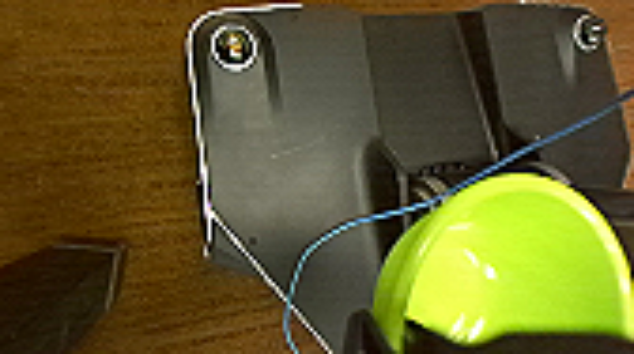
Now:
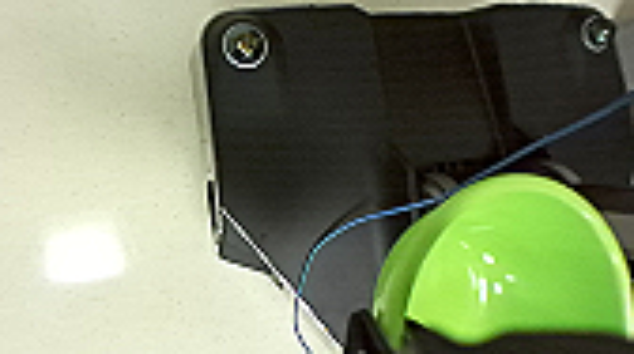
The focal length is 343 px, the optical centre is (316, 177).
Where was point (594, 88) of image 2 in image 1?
[586, 88]
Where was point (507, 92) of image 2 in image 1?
[499, 92]
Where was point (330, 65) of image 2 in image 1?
[320, 66]
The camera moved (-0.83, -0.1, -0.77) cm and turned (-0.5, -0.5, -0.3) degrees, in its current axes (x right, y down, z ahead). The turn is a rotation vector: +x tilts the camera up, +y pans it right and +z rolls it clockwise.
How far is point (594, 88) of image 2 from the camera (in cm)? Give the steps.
Match in image 1: (586, 88)
Lens distortion: small
Corrected for the turn = (586, 88) rotated by (0.5, 0.5, 0.3) degrees = (592, 86)
Parallax in x = 592 − 594 = -2 px, too small to triangulate
Estimated depth ≈ 53.1 cm
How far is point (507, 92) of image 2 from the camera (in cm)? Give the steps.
Match in image 1: (499, 92)
Lens distortion: small
Corrected for the turn = (499, 92) rotated by (0.5, 0.5, 0.3) degrees = (504, 89)
Parallax in x = 504 − 507 = -3 px, too small to triangulate
Estimated depth ≈ 50.0 cm
